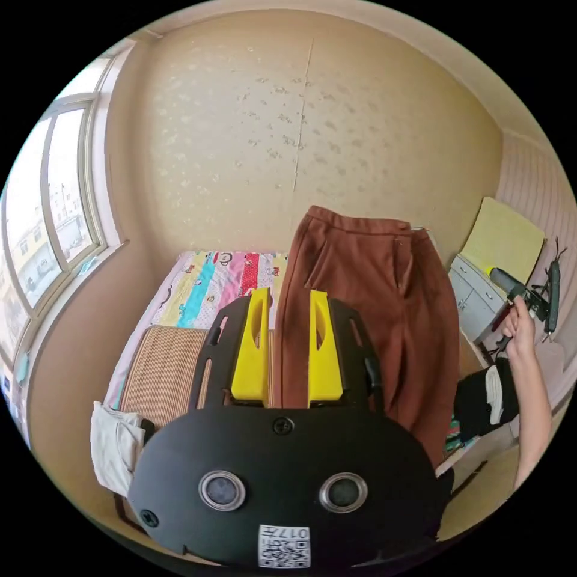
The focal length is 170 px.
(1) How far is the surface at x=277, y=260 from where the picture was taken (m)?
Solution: about 1.404 metres
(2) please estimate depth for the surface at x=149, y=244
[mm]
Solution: about 1256 millimetres
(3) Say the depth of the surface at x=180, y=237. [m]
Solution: about 1.285 metres
